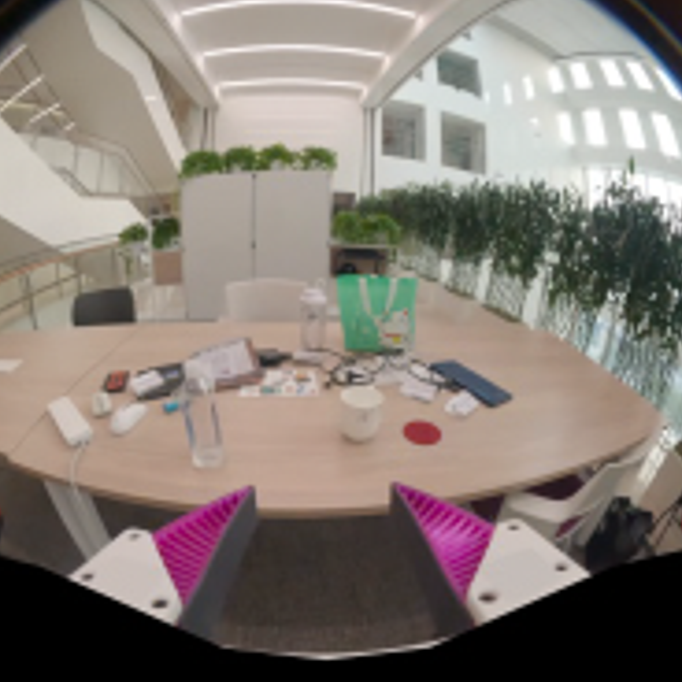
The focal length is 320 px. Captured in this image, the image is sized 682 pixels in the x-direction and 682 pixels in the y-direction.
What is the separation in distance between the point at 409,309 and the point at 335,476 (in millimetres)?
661

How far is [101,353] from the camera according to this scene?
980 millimetres

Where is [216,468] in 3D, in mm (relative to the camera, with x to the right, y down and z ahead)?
(-230, 234, 536)

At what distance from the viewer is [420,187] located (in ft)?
14.142

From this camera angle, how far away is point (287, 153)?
2.871m

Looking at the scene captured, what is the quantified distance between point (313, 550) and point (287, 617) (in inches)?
15.92

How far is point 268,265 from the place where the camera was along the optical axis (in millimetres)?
3153

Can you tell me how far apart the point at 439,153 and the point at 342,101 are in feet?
9.156

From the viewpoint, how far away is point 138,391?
0.724 metres

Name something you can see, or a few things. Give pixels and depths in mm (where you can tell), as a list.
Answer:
- green container (372, 313): 1069 mm
- small white cup (361, 416): 631 mm
- long oval wooden table (283, 446): 622 mm
- clear plastic bottle (202, 416)

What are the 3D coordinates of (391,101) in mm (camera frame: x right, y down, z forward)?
(1285, -5925, 6234)

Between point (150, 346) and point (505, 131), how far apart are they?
6.837 metres

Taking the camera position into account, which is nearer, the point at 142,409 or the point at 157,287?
the point at 142,409

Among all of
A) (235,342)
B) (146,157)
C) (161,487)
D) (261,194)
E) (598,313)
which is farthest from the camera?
(146,157)

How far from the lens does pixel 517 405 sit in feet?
2.681

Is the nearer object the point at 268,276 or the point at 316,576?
the point at 316,576

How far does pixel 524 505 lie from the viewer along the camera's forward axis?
0.543 meters

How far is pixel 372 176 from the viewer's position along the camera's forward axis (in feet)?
23.450
